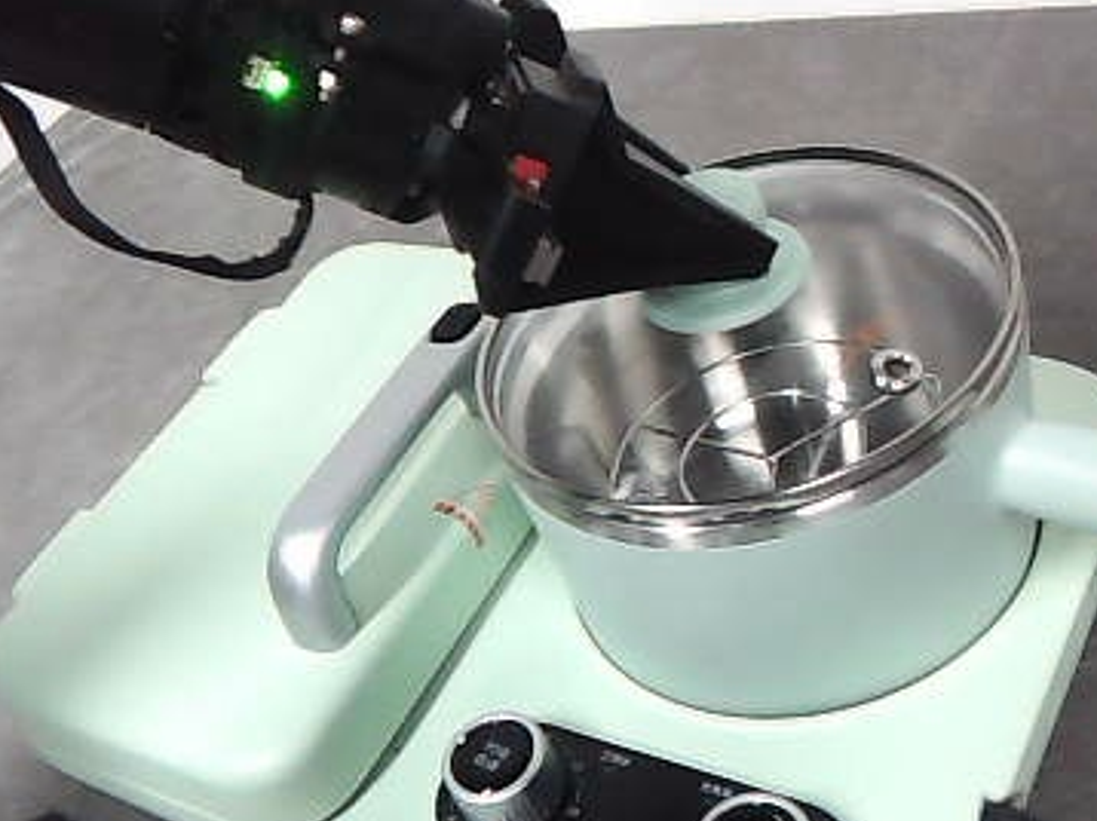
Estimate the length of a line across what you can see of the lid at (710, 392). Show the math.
True size ≈ 15.2 cm
Edges: (554, 509), (974, 196)
Apparent size = √((974 − 554)² + (509 − 196)²) = 524 px
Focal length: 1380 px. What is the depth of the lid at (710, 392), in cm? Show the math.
Depth = focal length × true size ÷ apparent size = 1380 × 15.2 ÷ 524 = 40.0 cm
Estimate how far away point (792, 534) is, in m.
0.356
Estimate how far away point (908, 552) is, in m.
0.369
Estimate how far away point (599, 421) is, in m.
0.416
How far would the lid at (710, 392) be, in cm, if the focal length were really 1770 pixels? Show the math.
Depth = focal length × true size ÷ apparent size = 1770 × 15.2 ÷ 524 = 51.3 cm
